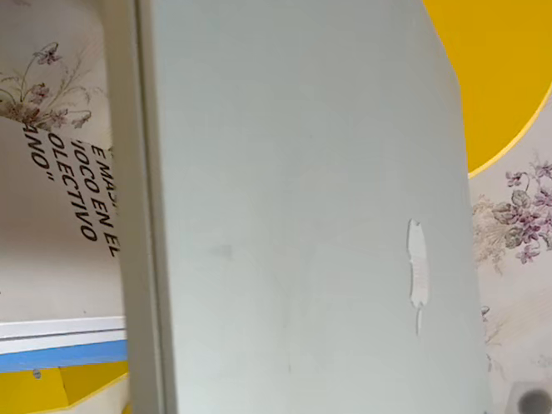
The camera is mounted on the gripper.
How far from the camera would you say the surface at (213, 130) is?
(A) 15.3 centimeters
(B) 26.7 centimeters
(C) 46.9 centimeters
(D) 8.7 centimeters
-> D
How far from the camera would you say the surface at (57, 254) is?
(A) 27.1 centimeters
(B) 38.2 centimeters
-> B
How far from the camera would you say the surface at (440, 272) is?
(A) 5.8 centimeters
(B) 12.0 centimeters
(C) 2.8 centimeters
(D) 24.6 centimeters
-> D
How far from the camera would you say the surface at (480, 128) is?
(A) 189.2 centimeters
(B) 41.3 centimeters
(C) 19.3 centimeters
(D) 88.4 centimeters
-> B
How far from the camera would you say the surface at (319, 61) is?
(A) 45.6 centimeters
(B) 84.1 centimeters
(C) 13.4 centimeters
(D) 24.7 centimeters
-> C
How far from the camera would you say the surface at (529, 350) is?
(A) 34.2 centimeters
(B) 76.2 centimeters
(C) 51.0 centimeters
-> B
